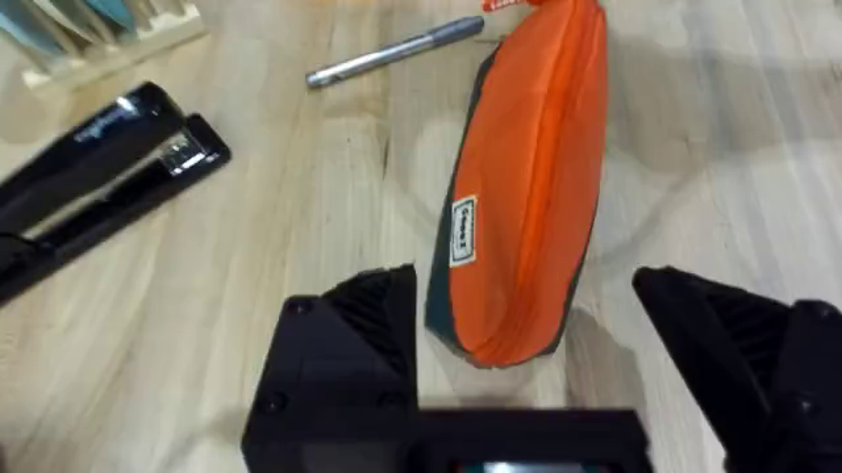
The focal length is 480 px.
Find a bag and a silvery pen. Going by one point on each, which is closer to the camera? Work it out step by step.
Bag: at (528, 197), depth ≈ 21.2 cm
Silvery pen: at (394, 53), depth ≈ 35.2 cm
Depths: 21.2 < 35.2
Closer to the camera: bag
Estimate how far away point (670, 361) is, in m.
0.276
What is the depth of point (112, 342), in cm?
27.3
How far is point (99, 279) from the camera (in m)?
0.288
